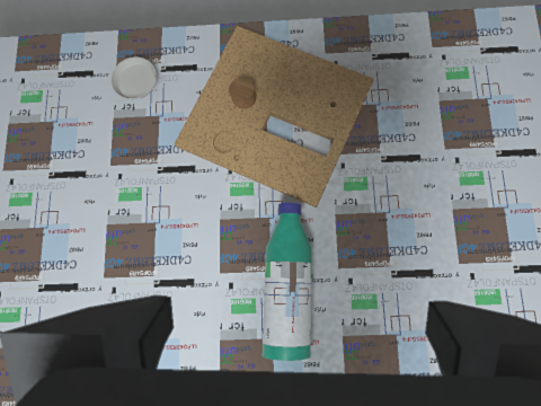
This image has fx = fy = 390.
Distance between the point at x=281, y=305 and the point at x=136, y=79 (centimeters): 39.2
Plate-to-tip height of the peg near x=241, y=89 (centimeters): 2.4
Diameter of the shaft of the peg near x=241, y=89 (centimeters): 3.4
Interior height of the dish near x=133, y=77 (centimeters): 1.0
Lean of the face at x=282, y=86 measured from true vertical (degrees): 90
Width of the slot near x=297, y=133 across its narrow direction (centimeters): 2.9
